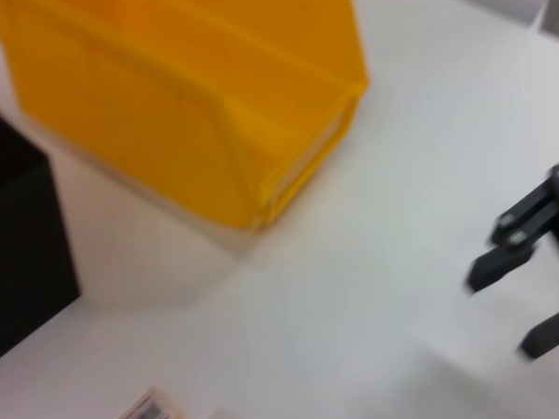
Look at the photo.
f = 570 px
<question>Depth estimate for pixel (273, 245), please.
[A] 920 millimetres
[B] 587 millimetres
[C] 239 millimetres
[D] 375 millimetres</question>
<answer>[D]</answer>
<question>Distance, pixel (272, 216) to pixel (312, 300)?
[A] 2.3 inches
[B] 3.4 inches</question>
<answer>[A]</answer>
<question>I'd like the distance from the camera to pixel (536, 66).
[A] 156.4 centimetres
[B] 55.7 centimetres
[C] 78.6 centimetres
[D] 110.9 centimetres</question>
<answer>[B]</answer>
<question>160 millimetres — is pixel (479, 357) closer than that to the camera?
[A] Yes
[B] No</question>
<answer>[B]</answer>
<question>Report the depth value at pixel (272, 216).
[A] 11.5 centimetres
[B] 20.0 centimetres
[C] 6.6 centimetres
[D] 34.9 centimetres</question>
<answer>[D]</answer>
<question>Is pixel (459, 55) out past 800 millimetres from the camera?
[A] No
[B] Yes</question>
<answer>[A]</answer>
